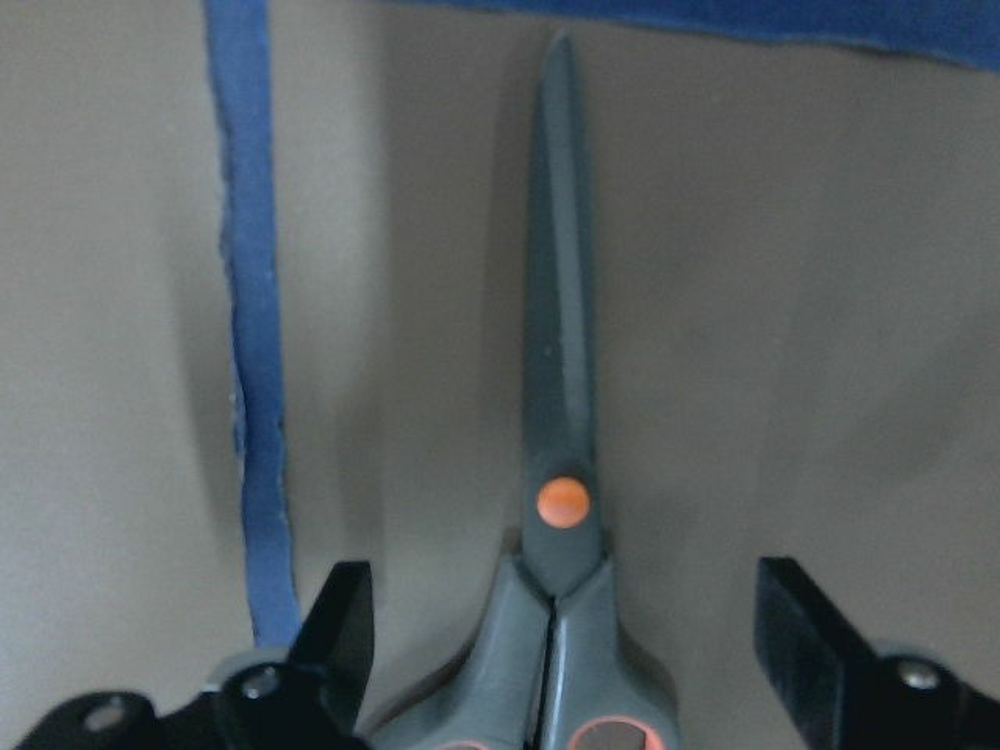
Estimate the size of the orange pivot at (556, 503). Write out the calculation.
Physical size ≈ 1.0 cm
Opposite edges: (536, 503), (589, 503)
Size in the image = 589 - 536 = 53 px
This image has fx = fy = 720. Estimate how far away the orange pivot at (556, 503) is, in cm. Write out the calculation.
Distance from the camera = focal length · physical size / size in the image = 720 · 1.0 / 53 = 13.6 cm
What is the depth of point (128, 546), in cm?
14.6
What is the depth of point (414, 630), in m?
0.160
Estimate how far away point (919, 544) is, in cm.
15.6
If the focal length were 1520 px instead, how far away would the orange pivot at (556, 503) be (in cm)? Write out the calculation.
Distance from the camera = focal length · physical size / size in the image = 1520 · 1.0 / 53 = 28.7 cm
